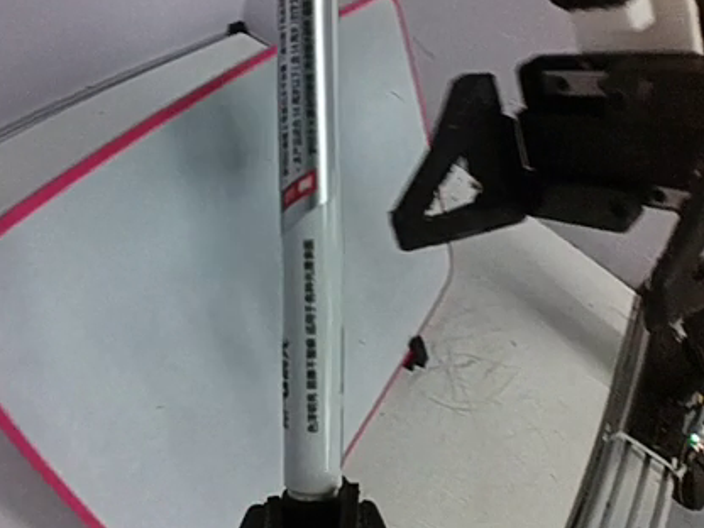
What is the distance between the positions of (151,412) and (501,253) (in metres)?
0.523

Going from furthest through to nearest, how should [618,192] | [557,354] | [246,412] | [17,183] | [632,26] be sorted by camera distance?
[557,354] > [17,183] > [246,412] > [618,192] > [632,26]

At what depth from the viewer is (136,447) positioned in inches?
10.11

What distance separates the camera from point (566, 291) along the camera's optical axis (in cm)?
68.8

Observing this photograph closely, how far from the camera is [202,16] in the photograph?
31.02 inches

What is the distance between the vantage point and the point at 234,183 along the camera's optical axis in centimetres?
29.8

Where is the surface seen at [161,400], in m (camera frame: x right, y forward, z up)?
(-0.093, 0.269, -0.068)

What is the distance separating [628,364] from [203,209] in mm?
559

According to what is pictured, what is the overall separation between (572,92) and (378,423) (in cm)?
35.8

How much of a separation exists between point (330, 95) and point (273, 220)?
24.5 cm

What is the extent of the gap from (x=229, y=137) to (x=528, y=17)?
0.520 m

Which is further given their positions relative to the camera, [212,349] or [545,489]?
[545,489]

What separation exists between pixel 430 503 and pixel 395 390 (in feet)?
0.364

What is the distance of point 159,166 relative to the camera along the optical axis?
25.4 cm

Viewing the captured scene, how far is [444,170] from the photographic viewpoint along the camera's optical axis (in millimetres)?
204

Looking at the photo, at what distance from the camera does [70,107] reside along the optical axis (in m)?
0.616

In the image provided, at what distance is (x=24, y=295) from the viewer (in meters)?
0.200

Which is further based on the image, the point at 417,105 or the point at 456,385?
the point at 456,385

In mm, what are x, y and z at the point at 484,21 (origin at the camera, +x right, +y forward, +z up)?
(175, 684, 310)

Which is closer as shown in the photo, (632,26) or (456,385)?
(632,26)

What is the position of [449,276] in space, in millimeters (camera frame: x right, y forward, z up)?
(101, 595, -14)

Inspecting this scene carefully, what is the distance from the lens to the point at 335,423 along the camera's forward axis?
0.294ft

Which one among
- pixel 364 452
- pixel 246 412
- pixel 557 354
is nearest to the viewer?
pixel 246 412
